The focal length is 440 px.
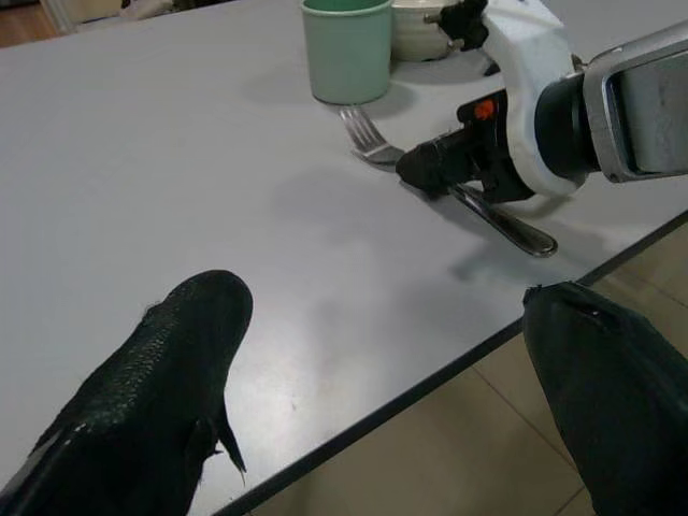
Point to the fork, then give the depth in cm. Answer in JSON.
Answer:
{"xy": [372, 137], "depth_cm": 35.0}

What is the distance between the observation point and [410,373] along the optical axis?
0.213 meters

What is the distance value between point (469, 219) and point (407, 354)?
107mm

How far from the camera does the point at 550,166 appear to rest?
0.639 ft

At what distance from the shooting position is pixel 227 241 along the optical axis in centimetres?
27.9

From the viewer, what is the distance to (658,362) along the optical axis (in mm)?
64

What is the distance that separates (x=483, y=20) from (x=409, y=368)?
0.162m

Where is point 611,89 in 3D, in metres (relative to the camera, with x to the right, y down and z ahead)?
(0.099, -0.063, 0.163)

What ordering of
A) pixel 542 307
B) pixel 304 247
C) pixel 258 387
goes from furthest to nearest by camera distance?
1. pixel 304 247
2. pixel 258 387
3. pixel 542 307

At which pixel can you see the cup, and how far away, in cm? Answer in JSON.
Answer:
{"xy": [346, 48], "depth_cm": 35.5}

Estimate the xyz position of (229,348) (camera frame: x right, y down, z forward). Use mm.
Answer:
(-24, 19, 89)

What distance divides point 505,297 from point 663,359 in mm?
180

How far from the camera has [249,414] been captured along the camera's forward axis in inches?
7.96

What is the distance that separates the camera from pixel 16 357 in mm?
222

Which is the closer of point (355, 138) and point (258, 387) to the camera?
point (258, 387)

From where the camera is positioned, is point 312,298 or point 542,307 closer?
point 542,307

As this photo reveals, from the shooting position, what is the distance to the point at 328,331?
0.232m

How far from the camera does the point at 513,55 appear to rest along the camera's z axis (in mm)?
189

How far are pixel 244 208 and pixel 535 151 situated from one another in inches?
7.43
